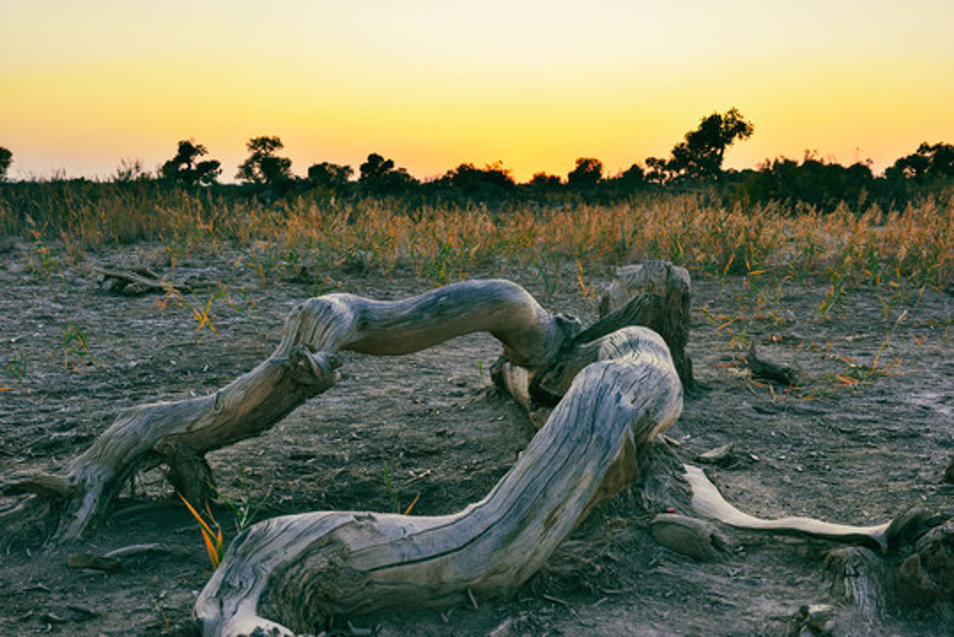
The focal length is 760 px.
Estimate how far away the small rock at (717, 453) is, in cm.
337.9
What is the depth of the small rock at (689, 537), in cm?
250.2
